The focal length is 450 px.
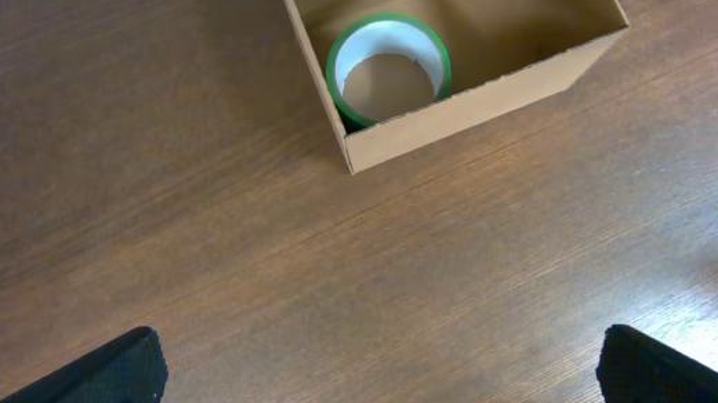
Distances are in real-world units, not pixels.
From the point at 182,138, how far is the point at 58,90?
0.375 ft

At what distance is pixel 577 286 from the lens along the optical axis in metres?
0.340

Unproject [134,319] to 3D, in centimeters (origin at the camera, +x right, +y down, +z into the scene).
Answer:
(-17.1, 9.0, 35.5)

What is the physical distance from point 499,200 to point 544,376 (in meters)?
0.138

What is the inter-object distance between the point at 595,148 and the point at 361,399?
272mm

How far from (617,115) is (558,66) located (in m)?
0.108

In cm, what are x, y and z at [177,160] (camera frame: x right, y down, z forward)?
(-14.6, -3.3, 37.0)

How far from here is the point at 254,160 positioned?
1.203 ft

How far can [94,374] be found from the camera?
0.077 meters

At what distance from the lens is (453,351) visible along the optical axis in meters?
0.339

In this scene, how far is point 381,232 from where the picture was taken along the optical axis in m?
0.354

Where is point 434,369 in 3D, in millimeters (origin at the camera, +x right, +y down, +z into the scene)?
(57, 127, 338)

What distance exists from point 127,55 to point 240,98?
0.343ft

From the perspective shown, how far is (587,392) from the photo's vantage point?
330 mm

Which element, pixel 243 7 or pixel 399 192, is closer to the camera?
pixel 399 192

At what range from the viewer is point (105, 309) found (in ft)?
1.171

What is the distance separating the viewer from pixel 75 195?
1.214 ft

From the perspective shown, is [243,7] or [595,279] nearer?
[595,279]

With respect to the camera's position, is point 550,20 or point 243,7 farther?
point 243,7

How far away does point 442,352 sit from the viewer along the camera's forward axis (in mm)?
340

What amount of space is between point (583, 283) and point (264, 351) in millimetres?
251
